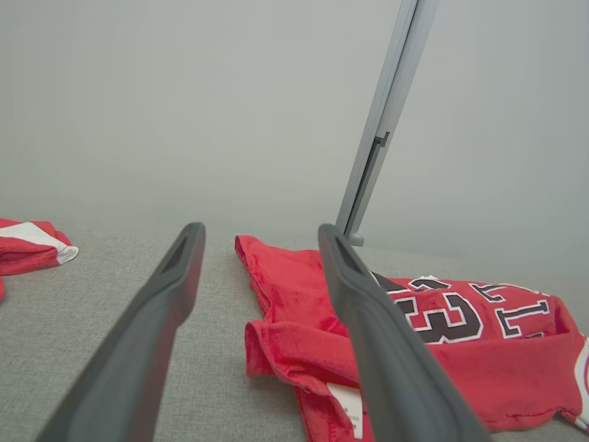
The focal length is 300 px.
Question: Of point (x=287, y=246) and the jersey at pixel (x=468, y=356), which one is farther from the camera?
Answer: Point (x=287, y=246).

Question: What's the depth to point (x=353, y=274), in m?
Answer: 0.081 meters.

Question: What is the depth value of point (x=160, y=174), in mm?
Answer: 671 millimeters.

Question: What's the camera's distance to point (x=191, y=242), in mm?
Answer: 91 millimeters.

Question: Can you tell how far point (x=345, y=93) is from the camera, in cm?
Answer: 63.4 centimeters.

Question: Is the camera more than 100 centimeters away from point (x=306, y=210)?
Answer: No.

